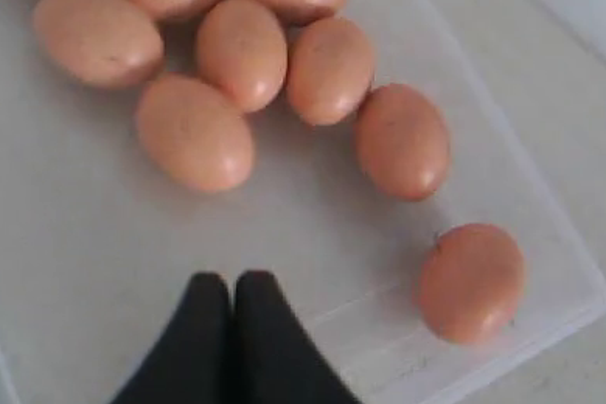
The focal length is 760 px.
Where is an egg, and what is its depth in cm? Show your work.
Pixel: (196, 132)
Edge pixels: (147, 87), (243, 183)
Apparent size = √((243 - 147)² + (183 - 87)²) = 136 px
Physical size ≈ 5.6 cm
Distance = focal length × physical size / apparent size = 760 × 5.6 / 136 = 31.3 cm
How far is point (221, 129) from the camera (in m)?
0.31
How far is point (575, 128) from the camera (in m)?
0.42
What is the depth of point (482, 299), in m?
0.32
